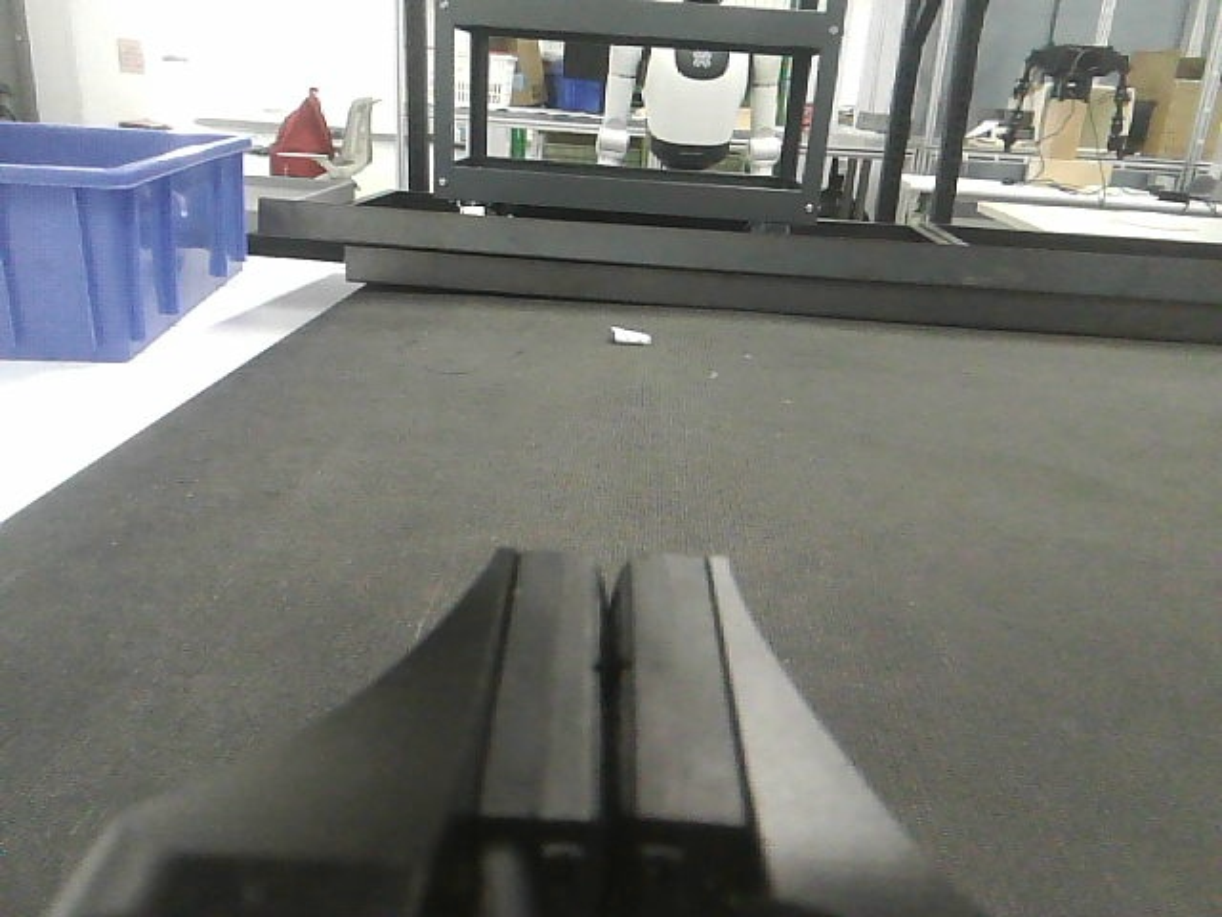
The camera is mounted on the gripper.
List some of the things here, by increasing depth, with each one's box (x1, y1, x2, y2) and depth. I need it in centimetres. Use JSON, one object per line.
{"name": "blue plastic bin", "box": [0, 122, 250, 361], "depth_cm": 73.4}
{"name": "white humanoid robot", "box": [596, 46, 781, 176], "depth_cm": 245.1}

